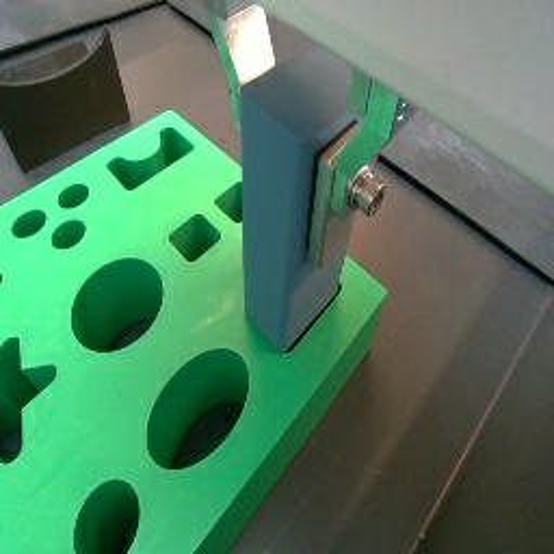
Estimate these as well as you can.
Query: bright green thick slab board visible? Return a boolean.
Result: true
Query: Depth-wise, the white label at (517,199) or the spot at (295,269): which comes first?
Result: white label not found
